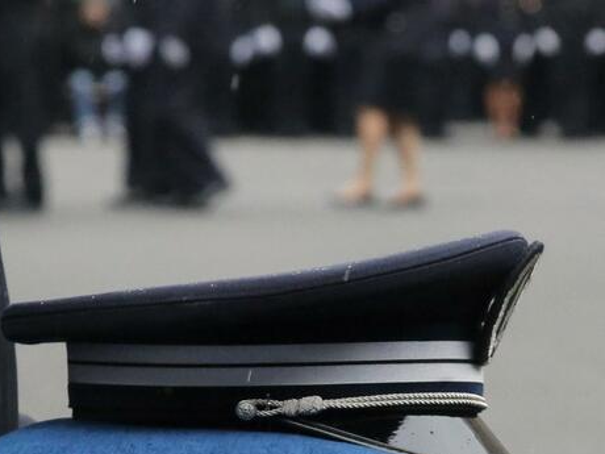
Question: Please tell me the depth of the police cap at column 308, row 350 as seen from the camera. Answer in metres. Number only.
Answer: 1.49

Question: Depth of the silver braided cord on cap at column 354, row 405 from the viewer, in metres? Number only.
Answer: 1.48

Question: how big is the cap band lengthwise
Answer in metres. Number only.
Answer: 0.21

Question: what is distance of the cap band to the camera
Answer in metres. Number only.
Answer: 1.49

